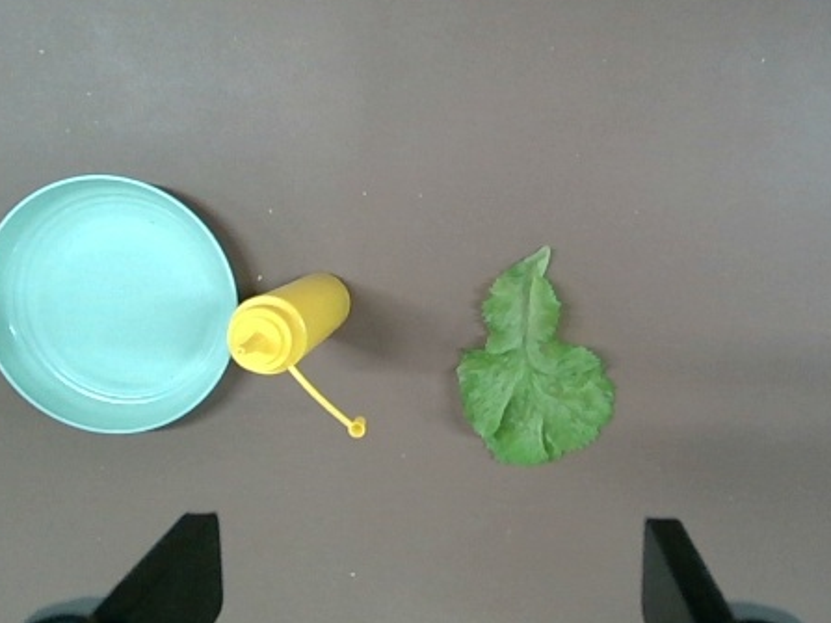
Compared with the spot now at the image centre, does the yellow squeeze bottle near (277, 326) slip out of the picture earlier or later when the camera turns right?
earlier

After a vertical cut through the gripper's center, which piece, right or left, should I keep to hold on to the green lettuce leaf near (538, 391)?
right

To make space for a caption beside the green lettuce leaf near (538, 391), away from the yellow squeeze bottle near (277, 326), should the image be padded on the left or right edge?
right

